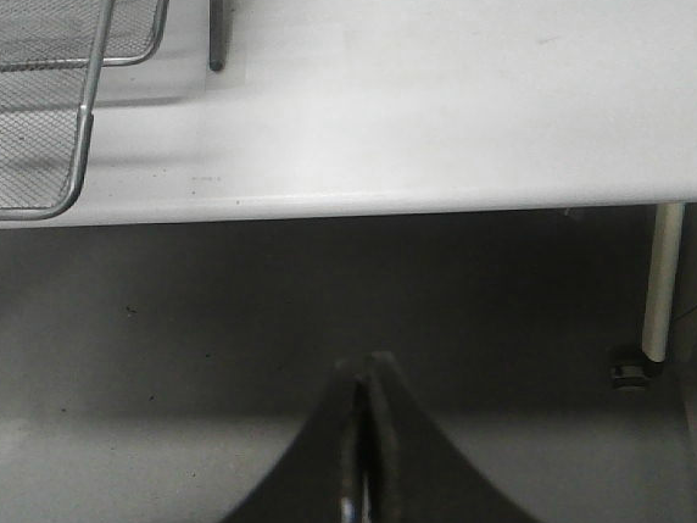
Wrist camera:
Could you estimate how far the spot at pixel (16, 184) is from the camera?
431 millimeters
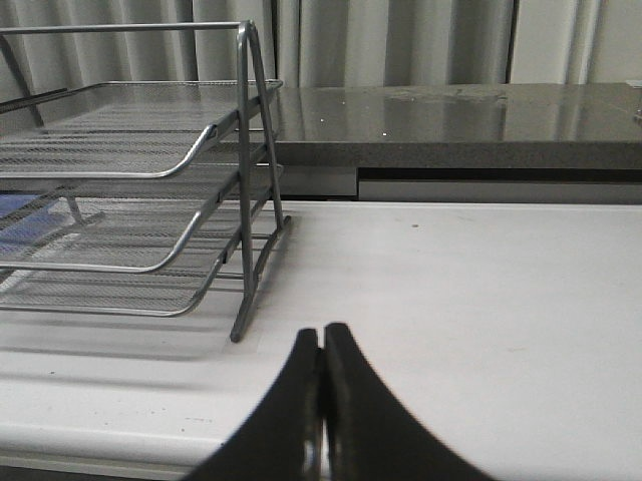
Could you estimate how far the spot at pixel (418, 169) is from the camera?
741 millimeters
